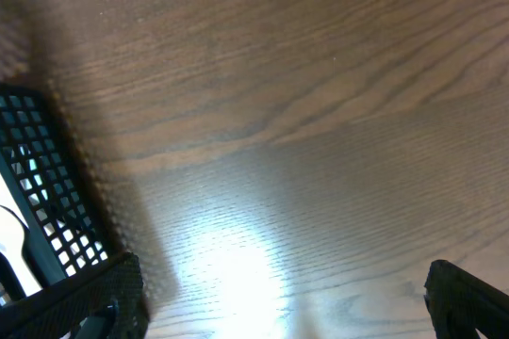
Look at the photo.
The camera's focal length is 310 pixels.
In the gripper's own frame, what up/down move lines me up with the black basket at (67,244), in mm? You'd move 86 mm down.
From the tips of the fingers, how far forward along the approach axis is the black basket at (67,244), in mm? 124 mm.
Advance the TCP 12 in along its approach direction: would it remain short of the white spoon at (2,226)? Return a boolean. false
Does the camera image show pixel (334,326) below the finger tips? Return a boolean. True.
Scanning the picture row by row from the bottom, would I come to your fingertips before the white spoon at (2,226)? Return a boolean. True.
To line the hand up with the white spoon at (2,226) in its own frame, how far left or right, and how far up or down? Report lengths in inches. The gripper should go 10.4 in to the left and 3.9 in down.
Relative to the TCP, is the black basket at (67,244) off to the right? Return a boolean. false
